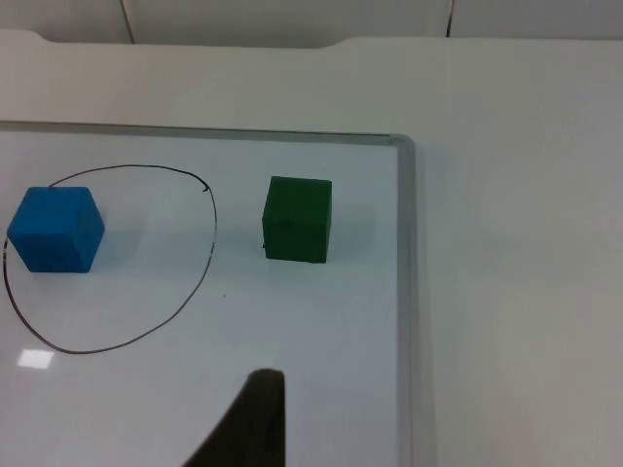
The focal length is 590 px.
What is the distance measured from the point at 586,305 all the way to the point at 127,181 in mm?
410

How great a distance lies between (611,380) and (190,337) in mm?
299

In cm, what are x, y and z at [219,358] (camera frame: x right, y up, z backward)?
(-6.6, -7.8, -43.0)

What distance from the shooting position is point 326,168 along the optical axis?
56.3cm

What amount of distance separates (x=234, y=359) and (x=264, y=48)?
0.433 metres

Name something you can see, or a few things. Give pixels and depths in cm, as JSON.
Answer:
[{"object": "blue cube", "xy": [55, 229], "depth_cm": 45.0}, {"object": "green cube", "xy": [297, 218], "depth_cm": 44.9}]

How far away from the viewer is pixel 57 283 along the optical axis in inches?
18.93

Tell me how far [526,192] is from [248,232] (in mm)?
252

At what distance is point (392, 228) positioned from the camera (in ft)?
1.673

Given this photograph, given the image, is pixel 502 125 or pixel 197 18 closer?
pixel 502 125

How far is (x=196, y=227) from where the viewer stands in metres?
0.518

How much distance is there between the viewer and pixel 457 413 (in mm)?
400

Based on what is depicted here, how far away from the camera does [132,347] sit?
17.26 inches

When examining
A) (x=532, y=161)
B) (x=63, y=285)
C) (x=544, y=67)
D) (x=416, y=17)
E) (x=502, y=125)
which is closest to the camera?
(x=63, y=285)

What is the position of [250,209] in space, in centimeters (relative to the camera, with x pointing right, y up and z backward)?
(-5.3, 3.6, -53.0)

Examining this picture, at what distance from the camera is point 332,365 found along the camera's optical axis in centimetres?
42.3

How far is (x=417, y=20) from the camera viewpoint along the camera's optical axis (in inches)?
28.50

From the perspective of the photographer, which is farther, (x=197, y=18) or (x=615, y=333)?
(x=197, y=18)
